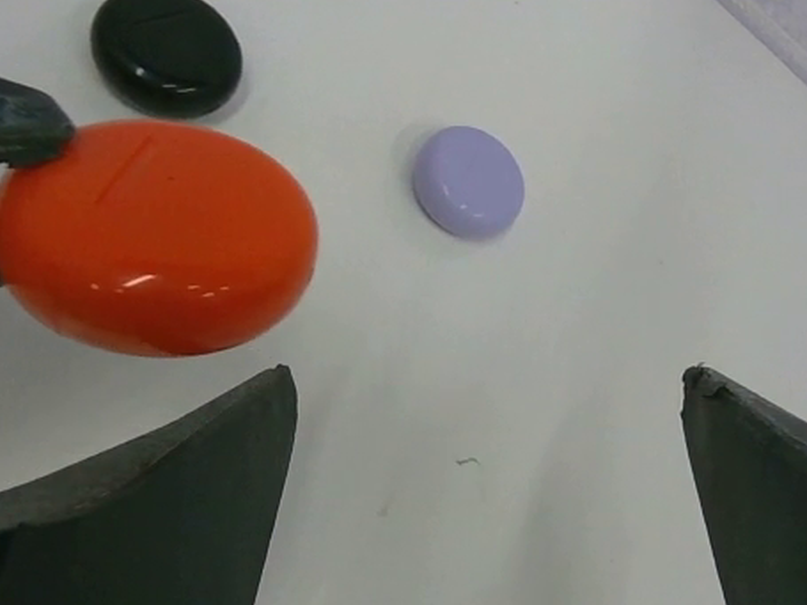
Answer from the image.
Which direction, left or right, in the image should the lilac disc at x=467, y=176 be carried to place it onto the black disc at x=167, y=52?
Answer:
Left.
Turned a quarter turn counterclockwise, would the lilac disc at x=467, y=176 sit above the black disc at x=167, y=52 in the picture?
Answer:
Yes.
